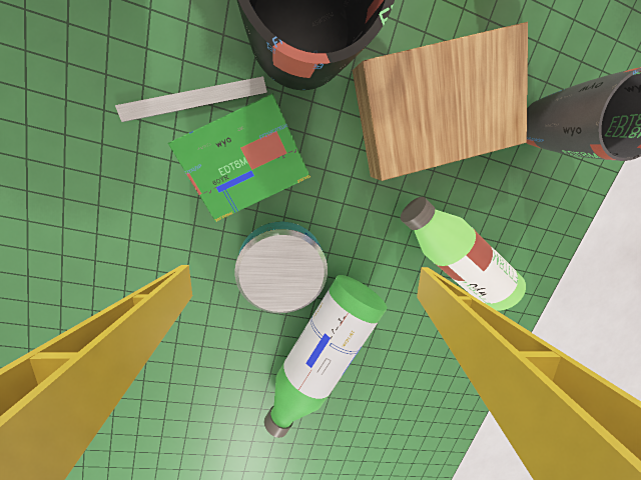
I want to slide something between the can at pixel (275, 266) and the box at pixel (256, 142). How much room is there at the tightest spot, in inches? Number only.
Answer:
1.1
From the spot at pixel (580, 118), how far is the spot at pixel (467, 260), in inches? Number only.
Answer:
5.4
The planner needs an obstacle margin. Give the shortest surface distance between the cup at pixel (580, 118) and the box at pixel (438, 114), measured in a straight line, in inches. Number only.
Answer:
0.6
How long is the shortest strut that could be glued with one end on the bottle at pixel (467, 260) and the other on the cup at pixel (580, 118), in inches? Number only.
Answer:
3.8
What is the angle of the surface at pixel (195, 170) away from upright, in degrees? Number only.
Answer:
90
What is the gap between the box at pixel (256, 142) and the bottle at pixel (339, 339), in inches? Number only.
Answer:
4.1
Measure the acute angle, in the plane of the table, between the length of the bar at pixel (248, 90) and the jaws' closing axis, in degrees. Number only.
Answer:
13
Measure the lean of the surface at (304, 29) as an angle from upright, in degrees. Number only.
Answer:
90
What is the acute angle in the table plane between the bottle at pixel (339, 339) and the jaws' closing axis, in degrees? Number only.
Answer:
62
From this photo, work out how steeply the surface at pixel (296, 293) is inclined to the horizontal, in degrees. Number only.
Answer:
0
